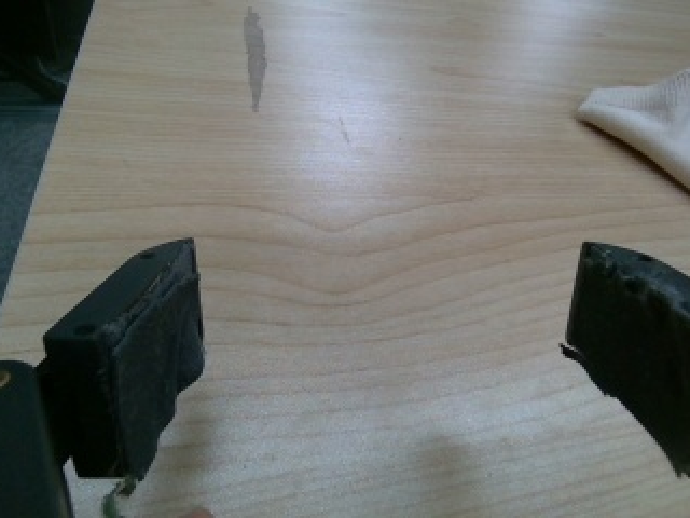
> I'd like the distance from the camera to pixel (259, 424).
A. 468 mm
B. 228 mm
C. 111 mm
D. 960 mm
C.
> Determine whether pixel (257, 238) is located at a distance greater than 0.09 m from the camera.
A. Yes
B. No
A.
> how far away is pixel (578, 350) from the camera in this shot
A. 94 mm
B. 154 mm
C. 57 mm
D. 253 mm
A.
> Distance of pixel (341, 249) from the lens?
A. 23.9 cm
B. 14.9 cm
B.
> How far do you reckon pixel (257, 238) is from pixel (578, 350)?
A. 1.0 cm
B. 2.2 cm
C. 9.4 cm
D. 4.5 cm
C.
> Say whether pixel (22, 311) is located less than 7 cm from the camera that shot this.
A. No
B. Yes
A.
